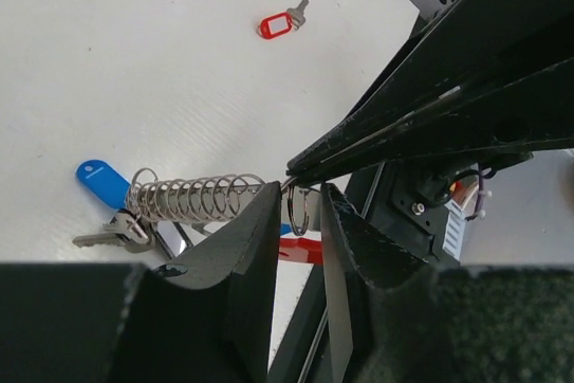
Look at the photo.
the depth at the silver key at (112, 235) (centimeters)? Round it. 28 cm
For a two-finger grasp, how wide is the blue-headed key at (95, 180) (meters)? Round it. 0.02 m
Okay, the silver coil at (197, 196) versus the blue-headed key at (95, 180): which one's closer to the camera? The silver coil
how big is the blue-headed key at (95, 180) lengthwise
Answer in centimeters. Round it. 4 cm
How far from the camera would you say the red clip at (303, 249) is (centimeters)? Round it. 24 cm
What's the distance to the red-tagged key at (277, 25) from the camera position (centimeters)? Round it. 45 cm
